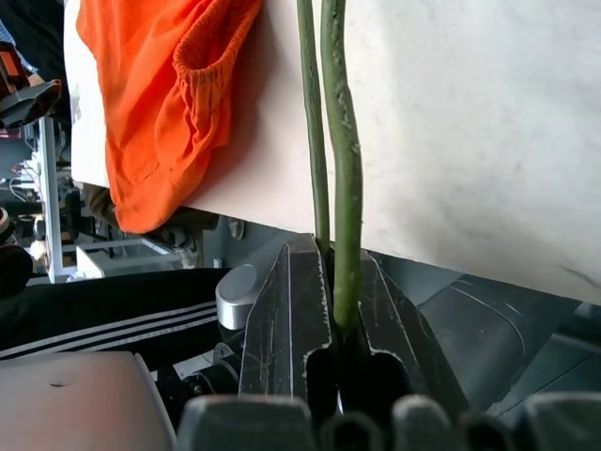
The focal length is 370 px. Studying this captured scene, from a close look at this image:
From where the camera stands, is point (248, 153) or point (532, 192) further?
point (248, 153)

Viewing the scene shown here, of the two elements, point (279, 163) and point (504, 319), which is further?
point (504, 319)

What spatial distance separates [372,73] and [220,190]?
0.411 ft

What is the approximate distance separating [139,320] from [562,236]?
2.697ft

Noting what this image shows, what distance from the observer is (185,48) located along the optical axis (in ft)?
0.562

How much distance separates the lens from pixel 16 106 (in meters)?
0.275

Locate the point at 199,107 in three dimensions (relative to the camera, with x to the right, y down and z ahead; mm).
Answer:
(-43, -52, 167)

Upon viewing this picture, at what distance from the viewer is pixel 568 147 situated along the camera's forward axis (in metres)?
0.093

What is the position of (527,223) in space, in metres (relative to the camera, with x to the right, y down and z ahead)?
(0.064, 0.000, 0.102)

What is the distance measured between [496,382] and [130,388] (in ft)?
0.922

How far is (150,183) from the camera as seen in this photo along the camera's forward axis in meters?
0.307

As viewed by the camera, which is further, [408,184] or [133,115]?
[133,115]

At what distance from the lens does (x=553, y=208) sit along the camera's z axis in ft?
0.318

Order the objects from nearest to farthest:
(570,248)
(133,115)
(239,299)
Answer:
(570,248) → (133,115) → (239,299)

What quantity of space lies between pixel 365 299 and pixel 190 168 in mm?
155

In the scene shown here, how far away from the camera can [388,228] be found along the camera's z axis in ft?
0.451

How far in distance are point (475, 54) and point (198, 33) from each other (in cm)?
12.5

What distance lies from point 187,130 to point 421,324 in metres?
0.161

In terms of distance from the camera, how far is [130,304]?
31.59 inches

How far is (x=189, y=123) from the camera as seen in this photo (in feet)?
0.602

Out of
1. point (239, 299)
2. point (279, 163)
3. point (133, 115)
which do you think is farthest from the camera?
point (239, 299)

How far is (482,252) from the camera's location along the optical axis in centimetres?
11.2

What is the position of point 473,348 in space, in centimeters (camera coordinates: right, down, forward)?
(13.9, 9.7, 29.0)
